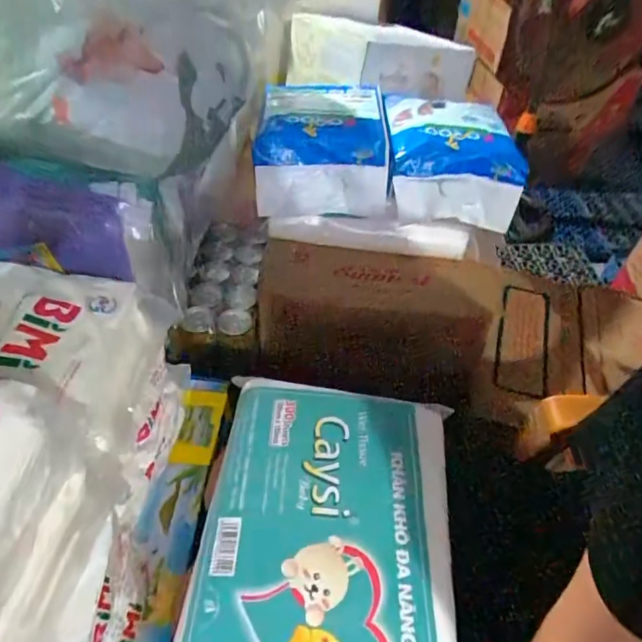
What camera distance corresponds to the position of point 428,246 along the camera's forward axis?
726 mm

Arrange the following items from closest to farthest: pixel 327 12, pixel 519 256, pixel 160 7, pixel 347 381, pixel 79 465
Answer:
pixel 79 465 < pixel 160 7 < pixel 347 381 < pixel 327 12 < pixel 519 256

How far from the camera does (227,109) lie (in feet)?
1.842

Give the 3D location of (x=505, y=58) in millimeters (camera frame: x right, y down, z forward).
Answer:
(565, -805, 1525)

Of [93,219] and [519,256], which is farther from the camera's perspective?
[519,256]

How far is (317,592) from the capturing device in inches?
14.16

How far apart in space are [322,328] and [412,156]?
0.288 meters

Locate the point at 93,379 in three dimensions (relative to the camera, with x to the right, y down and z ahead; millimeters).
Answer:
(-191, 49, 419)

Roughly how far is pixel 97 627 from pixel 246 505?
0.454ft

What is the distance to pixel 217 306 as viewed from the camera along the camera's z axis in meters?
0.753

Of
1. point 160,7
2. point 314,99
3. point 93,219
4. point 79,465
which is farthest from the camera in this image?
point 314,99

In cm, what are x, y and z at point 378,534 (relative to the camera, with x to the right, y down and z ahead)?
(4.6, 16.9, 39.4)

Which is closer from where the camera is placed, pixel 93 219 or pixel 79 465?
pixel 79 465

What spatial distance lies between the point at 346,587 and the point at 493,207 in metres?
0.502

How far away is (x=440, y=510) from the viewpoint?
41.8 centimetres

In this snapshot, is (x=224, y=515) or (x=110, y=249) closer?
(x=224, y=515)

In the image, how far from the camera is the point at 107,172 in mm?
551

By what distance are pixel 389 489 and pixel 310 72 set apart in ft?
3.464

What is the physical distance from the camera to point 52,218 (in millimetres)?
592

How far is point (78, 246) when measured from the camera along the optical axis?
0.624 meters

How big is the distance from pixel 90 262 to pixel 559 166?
149.4cm

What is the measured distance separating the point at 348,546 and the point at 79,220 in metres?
0.475

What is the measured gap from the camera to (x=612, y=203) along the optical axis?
1.760m
